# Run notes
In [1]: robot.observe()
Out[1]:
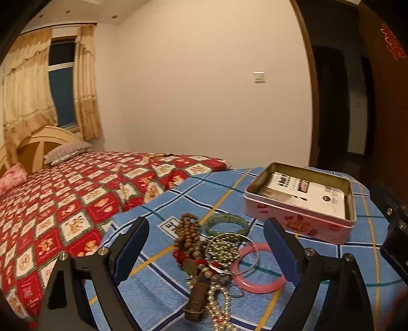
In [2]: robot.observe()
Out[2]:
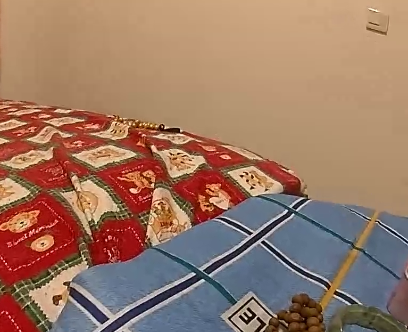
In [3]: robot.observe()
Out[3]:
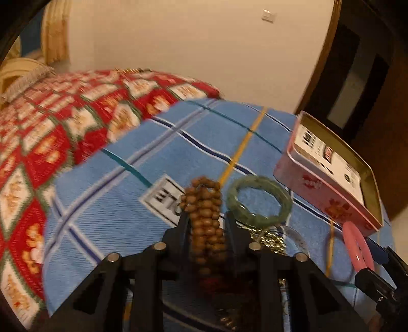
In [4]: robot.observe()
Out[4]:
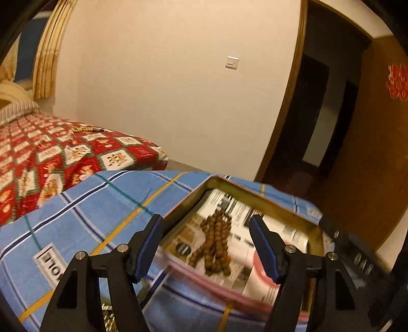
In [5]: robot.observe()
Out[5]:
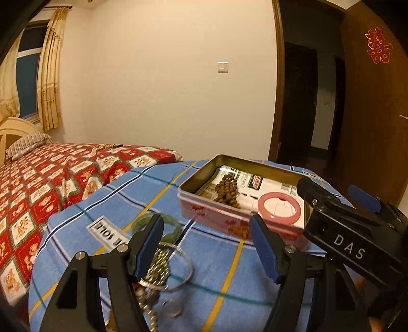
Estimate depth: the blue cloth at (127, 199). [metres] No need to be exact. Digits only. 0.25
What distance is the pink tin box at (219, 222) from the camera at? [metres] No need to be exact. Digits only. 0.20
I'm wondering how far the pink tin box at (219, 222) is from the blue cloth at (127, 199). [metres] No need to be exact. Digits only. 0.16
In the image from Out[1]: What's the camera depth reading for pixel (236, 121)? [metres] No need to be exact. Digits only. 1.30
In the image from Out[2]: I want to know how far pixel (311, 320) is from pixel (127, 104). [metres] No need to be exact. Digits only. 1.74
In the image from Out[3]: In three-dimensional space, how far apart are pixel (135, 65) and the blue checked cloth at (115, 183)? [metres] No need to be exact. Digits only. 1.68
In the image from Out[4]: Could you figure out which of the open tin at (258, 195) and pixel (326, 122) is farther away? pixel (326, 122)
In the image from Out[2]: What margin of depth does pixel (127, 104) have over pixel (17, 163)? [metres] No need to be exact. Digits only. 1.38
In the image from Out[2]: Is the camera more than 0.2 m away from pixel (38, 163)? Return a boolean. True
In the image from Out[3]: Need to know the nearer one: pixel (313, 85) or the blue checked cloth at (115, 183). blue checked cloth at (115, 183)
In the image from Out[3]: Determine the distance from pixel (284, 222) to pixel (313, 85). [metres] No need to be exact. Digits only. 1.23
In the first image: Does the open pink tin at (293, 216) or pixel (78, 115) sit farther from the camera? pixel (78, 115)
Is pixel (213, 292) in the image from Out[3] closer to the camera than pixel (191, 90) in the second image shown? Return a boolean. True
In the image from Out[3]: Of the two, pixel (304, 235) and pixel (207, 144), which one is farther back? pixel (207, 144)
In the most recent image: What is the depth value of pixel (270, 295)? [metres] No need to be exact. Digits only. 0.12
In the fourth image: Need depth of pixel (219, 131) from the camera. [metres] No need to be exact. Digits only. 1.18
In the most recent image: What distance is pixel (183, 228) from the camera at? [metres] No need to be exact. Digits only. 0.21
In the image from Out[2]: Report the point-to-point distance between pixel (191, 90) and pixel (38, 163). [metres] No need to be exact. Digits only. 1.22
